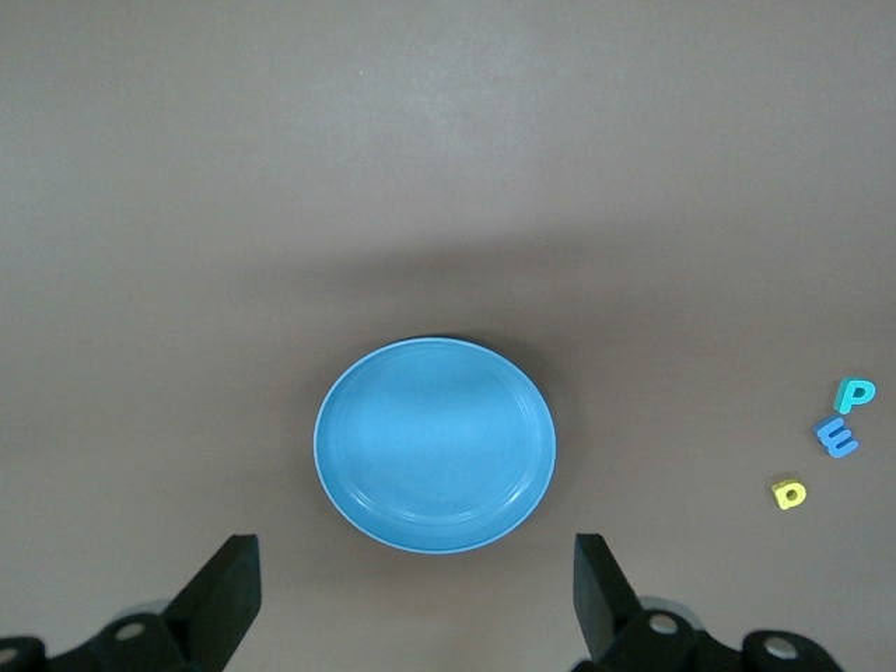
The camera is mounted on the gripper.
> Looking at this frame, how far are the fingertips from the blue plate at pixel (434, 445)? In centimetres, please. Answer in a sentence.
Distance is 29.9 cm.
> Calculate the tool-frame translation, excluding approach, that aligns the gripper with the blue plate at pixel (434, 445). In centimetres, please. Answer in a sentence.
It's 0.5 cm to the left and 5.2 cm down in the gripper's frame.
